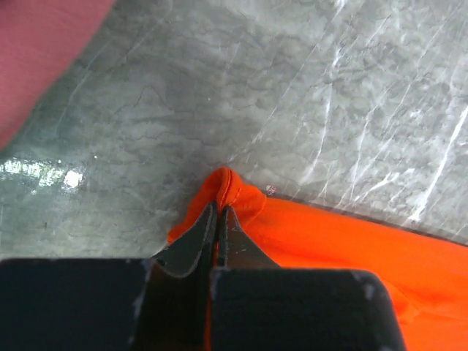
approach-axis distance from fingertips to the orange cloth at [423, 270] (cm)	1.9
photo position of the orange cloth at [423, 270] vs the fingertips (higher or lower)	lower
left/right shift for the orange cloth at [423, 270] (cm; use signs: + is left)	-17.9
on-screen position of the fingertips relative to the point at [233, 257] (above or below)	above
